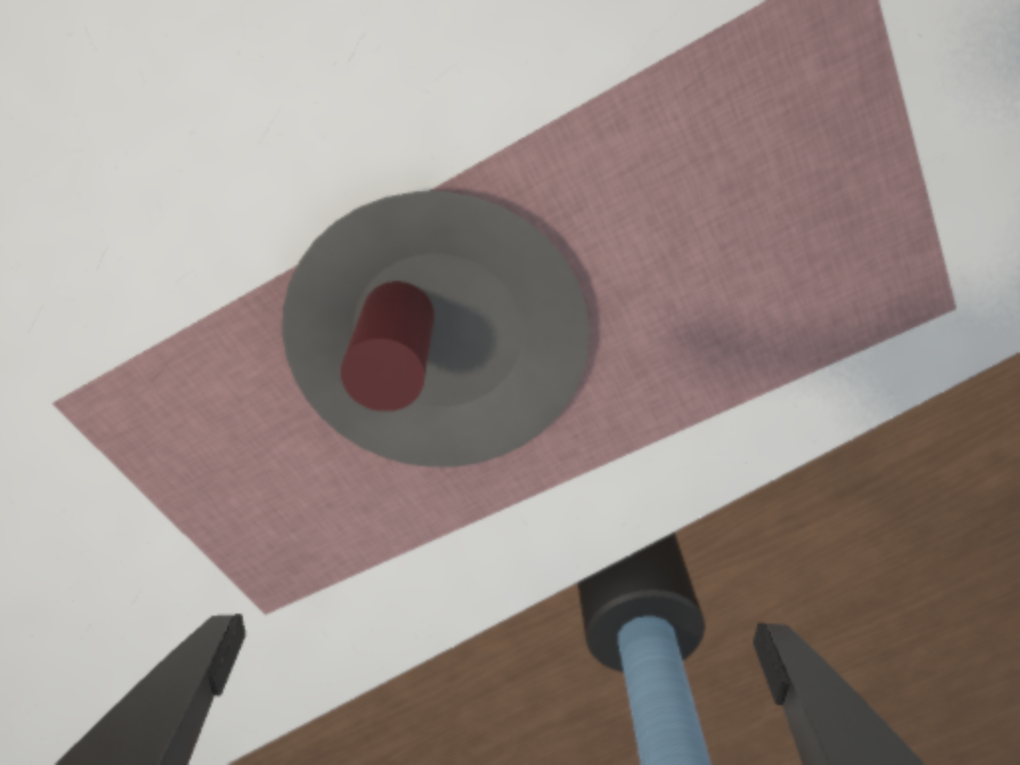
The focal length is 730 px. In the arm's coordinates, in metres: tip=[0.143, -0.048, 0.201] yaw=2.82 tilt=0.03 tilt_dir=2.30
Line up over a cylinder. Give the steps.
Cylinder: at (389, 347)
Going straight down, the gripper lands at: (492, 225)
Offset right in the image ≈ -0.051 m
Offset up in the image ≈ -0.041 m
Image right, in the arm's axes = (cos(yaw), sin(yaw)) = (cos(2.82), sin(2.82)) = (-0.949, 0.316)
Image up, in the arm's axes = (-sin(yaw), cos(yaw)) = (-0.316, -0.949)
Move = offset right · image right + offset up · image up = -0.051 · (-0.949, 0.316) + (-0.041) · (-0.316, -0.949) = (0.061, 0.023) m
New position = tip + move = (0.143, -0.048) + (0.061, 0.023) = (0.204, -0.025) m
Length of the move = √(0.061² + 0.023²) = 0.065 m
Lined up already (within 0.02 m)? 0.065 ≥ 0.02, so no
